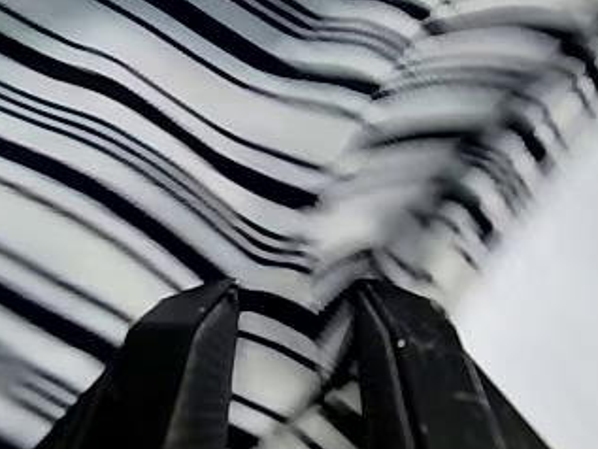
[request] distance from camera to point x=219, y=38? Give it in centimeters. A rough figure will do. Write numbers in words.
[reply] Thirteen centimetres
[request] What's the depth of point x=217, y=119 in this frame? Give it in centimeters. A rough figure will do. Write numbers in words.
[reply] Twelve centimetres
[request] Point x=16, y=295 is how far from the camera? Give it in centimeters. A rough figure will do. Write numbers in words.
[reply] Eleven centimetres
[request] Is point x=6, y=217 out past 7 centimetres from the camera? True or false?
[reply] True
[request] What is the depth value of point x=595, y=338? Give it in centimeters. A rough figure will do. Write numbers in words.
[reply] Eleven centimetres
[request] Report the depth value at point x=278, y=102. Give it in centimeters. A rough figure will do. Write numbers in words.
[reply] Twelve centimetres
